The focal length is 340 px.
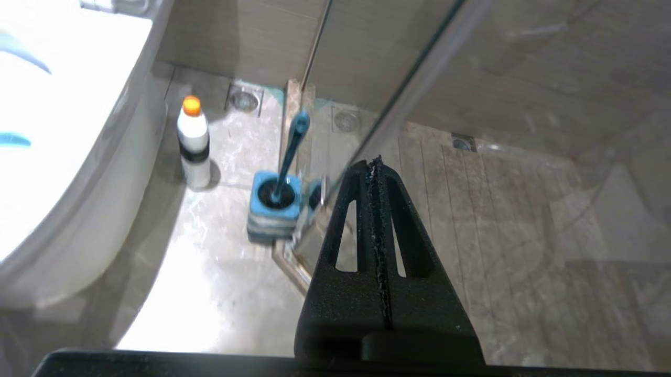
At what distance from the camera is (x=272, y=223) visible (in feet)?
2.24

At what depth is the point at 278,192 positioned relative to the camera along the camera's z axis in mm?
664

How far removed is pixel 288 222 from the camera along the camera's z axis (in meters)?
0.69
